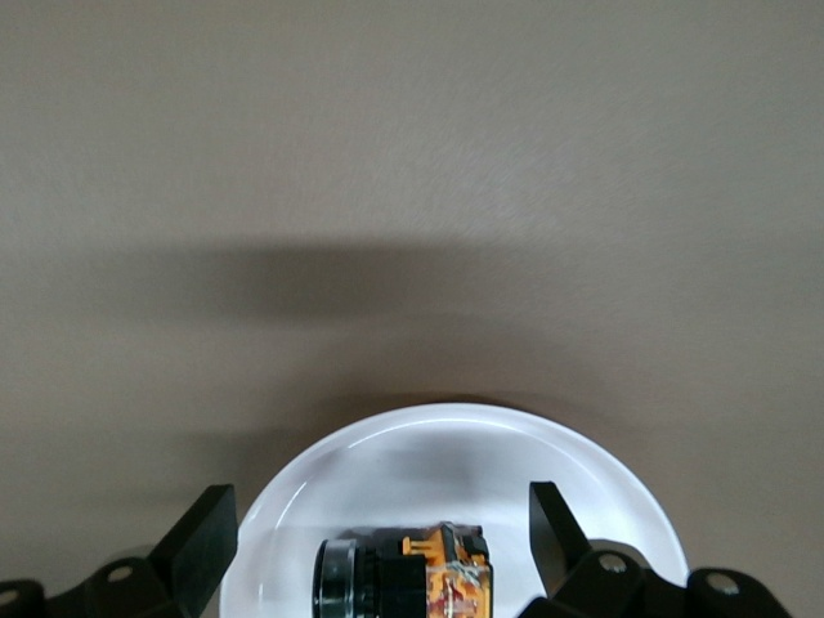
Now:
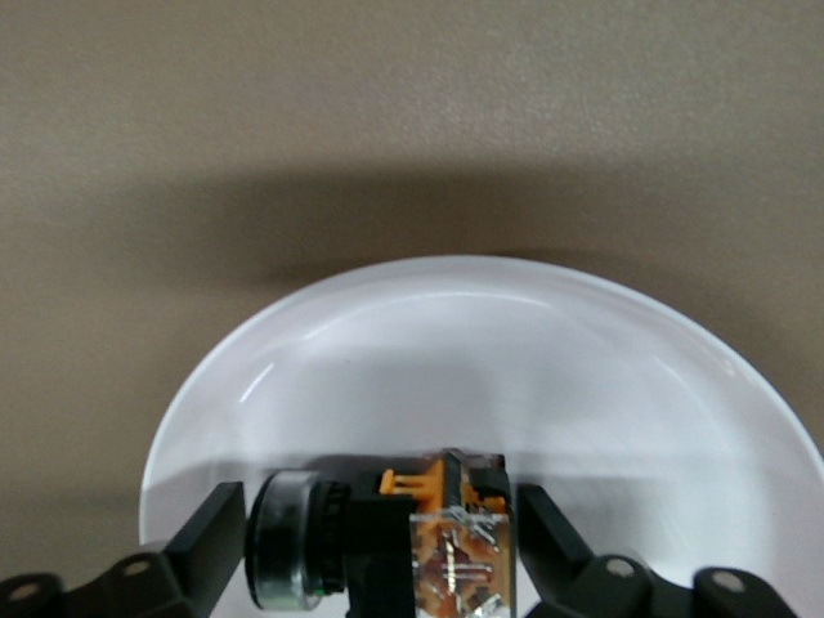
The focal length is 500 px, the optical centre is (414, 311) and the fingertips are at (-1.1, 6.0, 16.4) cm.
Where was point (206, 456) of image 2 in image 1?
[269, 529]
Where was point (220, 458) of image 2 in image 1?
[279, 529]
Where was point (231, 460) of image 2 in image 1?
[288, 531]
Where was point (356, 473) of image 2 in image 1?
[383, 539]
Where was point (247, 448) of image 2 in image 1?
[300, 521]
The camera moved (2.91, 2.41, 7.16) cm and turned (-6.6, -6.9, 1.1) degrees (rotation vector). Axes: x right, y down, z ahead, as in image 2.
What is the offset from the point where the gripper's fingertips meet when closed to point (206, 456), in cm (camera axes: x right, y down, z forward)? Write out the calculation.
In image 1: (269, 529)
Lens distortion: small
Corrected for the turn = (269, 529) rotated by (6.6, 6.9, -1.1) degrees = (340, 461)
Parallax in x = 340 − 206 = 134 px
Pixels from centre = 340 − 414 = -74 px
Depth = (focal length × move right − pixels from centre × move ahead) / parallax = (500 × 2.91 − (-74) × 7.16) / 134 = (1455 − (-529.84)) / 134 = 1984.84 / 134 = 14.8 cm
Right of the camera = (x − centre x) × depth / focal length = (206 − 414) × 14.8 / 500 = -6.2 cm
Down from the camera = (y − centre y) × depth / focal length = (456 − 311) × 14.8 / 500 = 4.3 cm
Offset = (right, down, depth) − fingertips = (-6.2, 4.3, 14.8) − (-1.1, 6.0, 16.4) = (-5.1, -1.7, -1.6) cm
Would the fingertips close on that exact spot? no
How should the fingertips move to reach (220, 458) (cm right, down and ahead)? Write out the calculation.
In image 1: (279, 529)
Lens distortion: small
Corrected for the turn = (279, 529) rotated by (6.6, 6.9, -1.1) degrees = (349, 461)
Parallax in x = 349 − 220 = 129 px
Pixels from centre = 349 − 414 = -65 px
Depth = (focal length × move right − pixels from centre × move ahead) / parallax = (500 × 2.91 − (-65) × 7.16) / 129 = (1455 − (-465.4)) / 129 = 1920.4 / 129 = 14.9 cm
Right of the camera = (x − centre x) × depth / focal length = (220 − 414) × 14.9 / 500 = -5.8 cm
Down from the camera = (y − centre y) × depth / focal length = (458 − 311) × 14.9 / 500 = 4.4 cm
Offset = (right, down, depth) − fingertips = (-5.8, 4.4, 14.9) − (-1.1, 6.0, 16.4) = (-4.7, -1.6, -1.5) cm
Would the fingertips close on that exact spot? maybe
